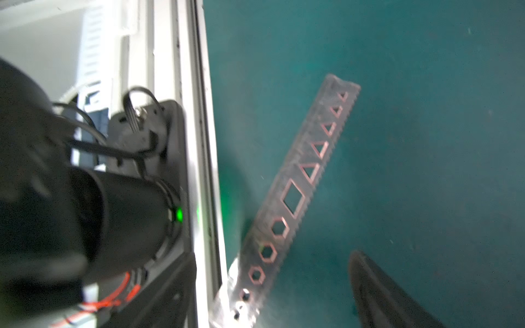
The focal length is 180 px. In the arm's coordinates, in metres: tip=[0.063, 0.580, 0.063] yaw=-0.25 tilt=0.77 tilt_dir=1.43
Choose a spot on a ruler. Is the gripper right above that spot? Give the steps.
Ruler: at (254, 269)
Spot straight below the gripper: (280, 251)
Gap right in the image ≈ -0.021 m
Gap up in the image ≈ -0.012 m
Image right, in the arm's axes = (cos(yaw), sin(yaw)) = (cos(-0.25), sin(-0.25)) = (0.969, -0.247)
Image up, in the arm's axes = (-sin(yaw), cos(yaw)) = (0.247, 0.969)
Move = gap right * image right + gap up * image up = -0.021 * (0.969, -0.247) + (-0.012) * (0.247, 0.969) = (-0.023, -0.006) m
Goal = tip + move = (0.063, 0.580) + (-0.023, -0.006) = (0.040, 0.574) m
Distance to move = sqrt((-0.023)^2 + (-0.006)^2) = 0.024 m
Lined up (within 0.02 m)? 0.024 >= 0.02, so no
